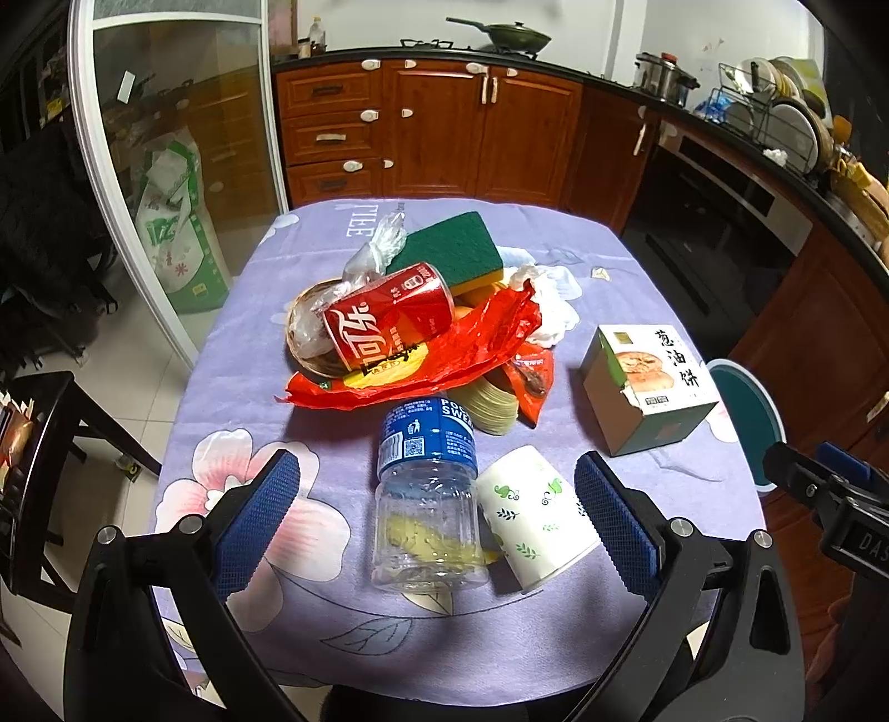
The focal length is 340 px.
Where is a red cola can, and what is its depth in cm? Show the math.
Location: (386, 317)
Edge pixels: (333, 343), (448, 288)
Apparent size = sqrt((448 - 333)^2 + (343 - 288)^2) = 127 px
Physical size: about 9.4 cm
Distance from the camera = focal length * physical size / apparent size = 340 * 9.4 / 127 = 25.2 cm
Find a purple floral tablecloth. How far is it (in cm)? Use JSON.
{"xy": [311, 622], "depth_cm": 16.9}
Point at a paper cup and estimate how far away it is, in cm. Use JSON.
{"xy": [537, 514], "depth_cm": 17.4}
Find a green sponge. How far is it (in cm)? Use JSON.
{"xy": [450, 250], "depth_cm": 31.2}
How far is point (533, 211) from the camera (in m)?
0.541
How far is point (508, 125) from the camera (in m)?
1.135
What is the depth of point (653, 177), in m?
0.773
